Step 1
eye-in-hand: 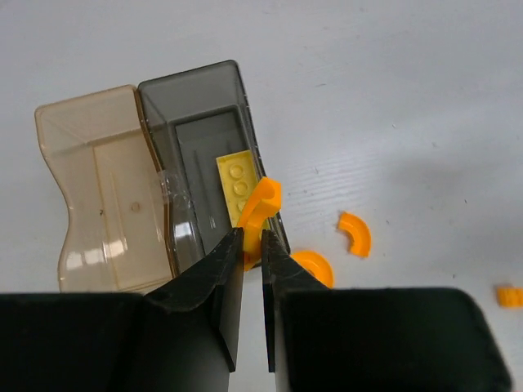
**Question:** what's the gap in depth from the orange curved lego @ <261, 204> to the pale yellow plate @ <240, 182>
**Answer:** I'd say 14 cm.

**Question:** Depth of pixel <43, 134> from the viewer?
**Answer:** Around 24 cm.

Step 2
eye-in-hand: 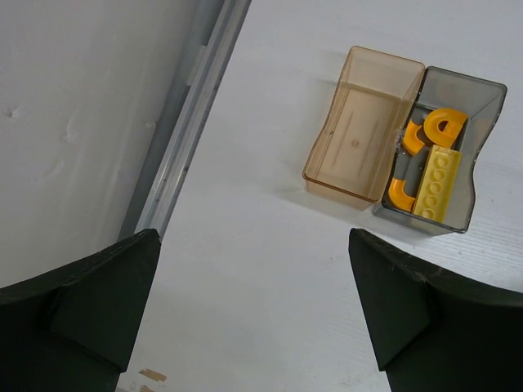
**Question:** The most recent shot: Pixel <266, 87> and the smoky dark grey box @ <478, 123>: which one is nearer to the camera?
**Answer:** I'd say the smoky dark grey box @ <478, 123>.

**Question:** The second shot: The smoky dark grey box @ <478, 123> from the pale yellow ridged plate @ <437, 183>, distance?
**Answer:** It comes to 8 cm.

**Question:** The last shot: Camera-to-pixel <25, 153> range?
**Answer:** Its depth is about 28 cm.

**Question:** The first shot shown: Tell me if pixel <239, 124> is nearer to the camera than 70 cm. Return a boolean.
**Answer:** true

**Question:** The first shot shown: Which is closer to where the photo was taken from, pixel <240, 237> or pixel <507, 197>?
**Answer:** Pixel <240, 237>, it seems.

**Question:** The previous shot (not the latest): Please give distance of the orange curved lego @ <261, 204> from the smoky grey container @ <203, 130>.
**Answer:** Around 18 cm, point to point.

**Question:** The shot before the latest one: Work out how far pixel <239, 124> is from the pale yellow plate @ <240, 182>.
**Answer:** I'd say 6 cm.

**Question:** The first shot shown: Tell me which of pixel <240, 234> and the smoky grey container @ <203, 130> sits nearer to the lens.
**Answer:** Pixel <240, 234> is nearer.

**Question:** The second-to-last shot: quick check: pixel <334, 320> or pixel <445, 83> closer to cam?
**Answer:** Pixel <334, 320>, it seems.

